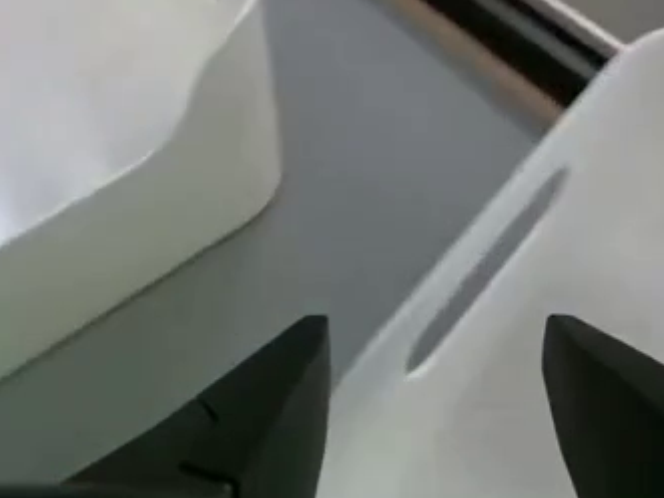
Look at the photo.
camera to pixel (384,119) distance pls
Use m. Approximately 0.215 m.
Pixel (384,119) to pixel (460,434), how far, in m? Approximately 0.104 m.
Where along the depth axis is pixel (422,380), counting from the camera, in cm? Approximately 16.9 cm.
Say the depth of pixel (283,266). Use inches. Approximately 7.6 in.
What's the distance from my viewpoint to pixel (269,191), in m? Approximately 0.200 m.
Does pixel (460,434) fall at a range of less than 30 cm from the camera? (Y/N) Y.
